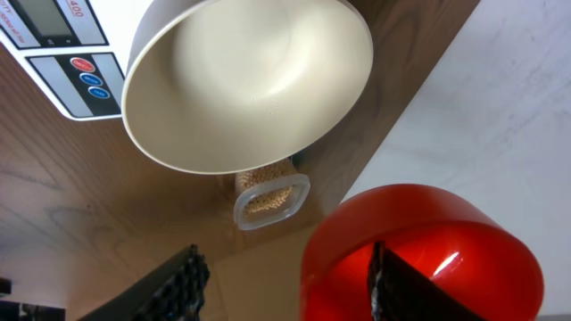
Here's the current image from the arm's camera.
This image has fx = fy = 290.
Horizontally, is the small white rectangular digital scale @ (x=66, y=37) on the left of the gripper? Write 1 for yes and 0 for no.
1
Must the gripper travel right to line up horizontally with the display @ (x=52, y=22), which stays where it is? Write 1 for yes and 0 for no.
0
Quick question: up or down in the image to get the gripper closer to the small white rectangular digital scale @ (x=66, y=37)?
Up.
